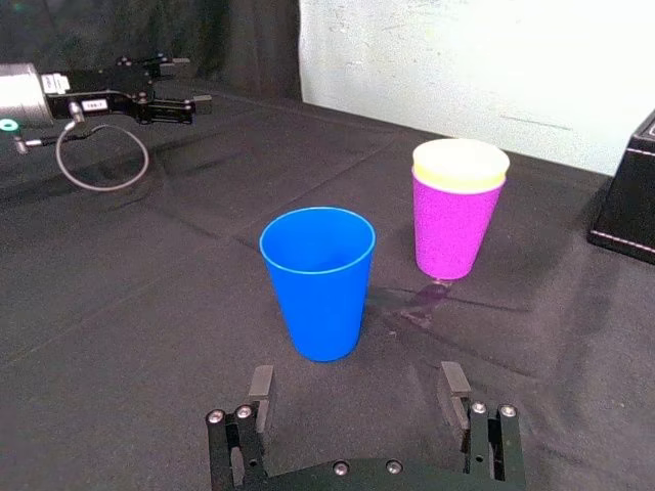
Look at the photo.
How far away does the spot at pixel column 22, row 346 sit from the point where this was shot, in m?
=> 0.274 m, roughly.
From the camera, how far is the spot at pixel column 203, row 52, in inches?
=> Looks like 34.3 in.
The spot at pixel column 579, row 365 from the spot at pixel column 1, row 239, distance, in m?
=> It comes to 0.495 m.
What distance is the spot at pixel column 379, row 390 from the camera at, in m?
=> Depth: 0.237 m.
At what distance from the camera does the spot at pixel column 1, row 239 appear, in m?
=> The depth is 0.383 m.
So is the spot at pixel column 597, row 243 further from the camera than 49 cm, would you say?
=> Nope
